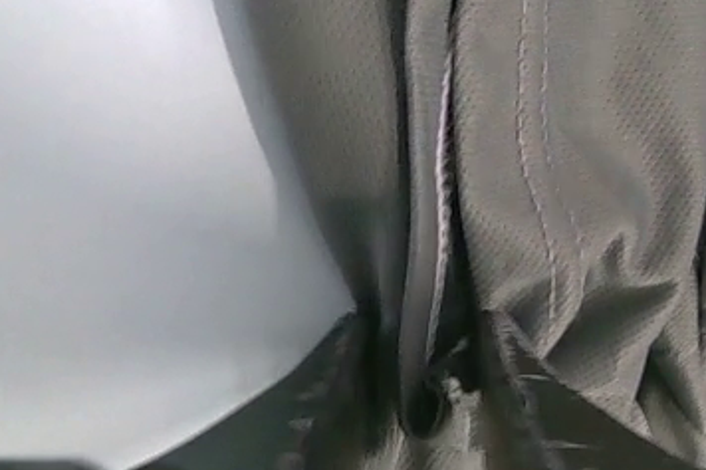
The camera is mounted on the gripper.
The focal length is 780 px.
the grey cloth at pixel <619, 52> lateral offset from the fingertips - Right 3.9 cm.
approach-axis distance from fingertips to the grey cloth at pixel <619, 52> - 3.9 cm.
